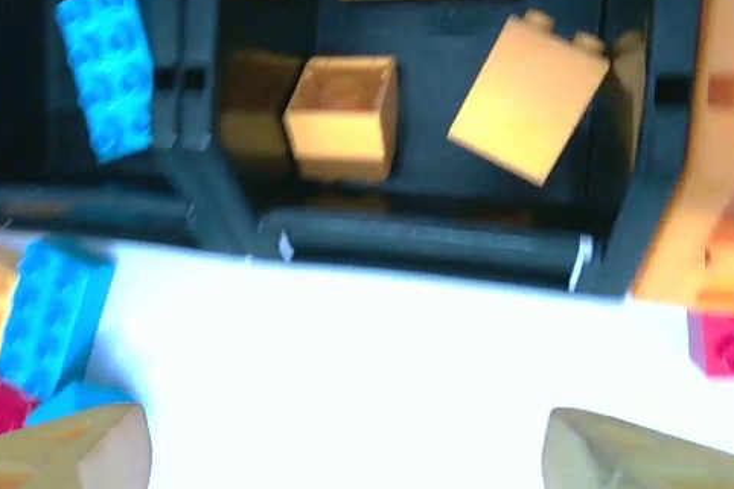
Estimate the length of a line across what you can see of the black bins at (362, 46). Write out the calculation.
Actual span ≈ 11.8 cm
Edges: (185, 29), (691, 79)
Span in the image = sqrt((691 - 185)^2 + (79 - 29)^2) = 508 px
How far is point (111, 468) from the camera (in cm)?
8.0
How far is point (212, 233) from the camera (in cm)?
19.4
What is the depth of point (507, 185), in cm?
20.9
